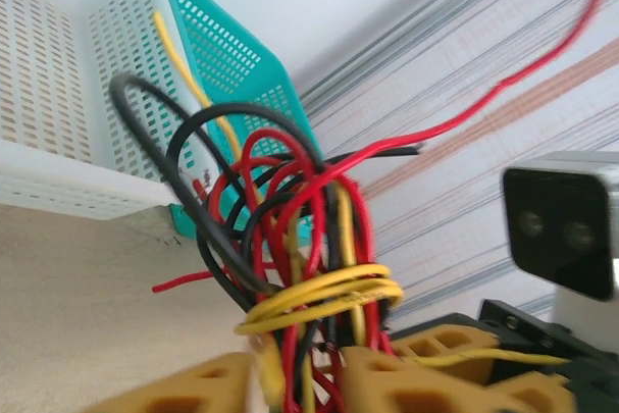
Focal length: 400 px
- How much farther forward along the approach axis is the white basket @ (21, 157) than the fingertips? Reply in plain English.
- The along-axis distance from the fingertips to the white basket @ (21, 157) works out to 4.8 in.
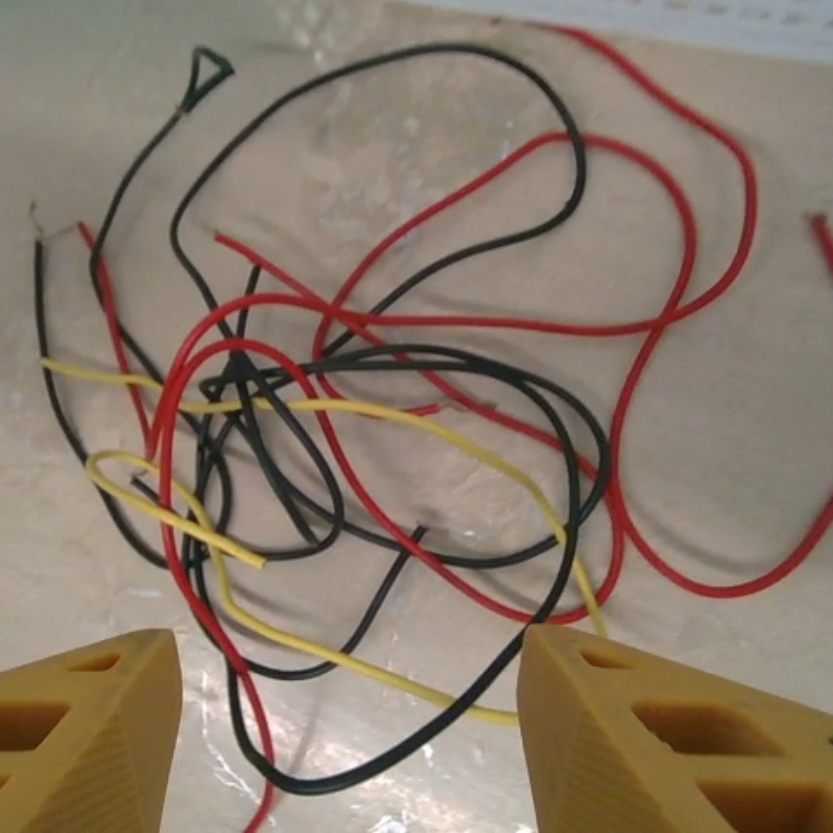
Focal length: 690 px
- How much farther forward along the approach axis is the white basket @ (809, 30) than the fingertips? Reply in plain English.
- The along-axis distance from the fingertips to the white basket @ (809, 30) works out to 5.9 in.
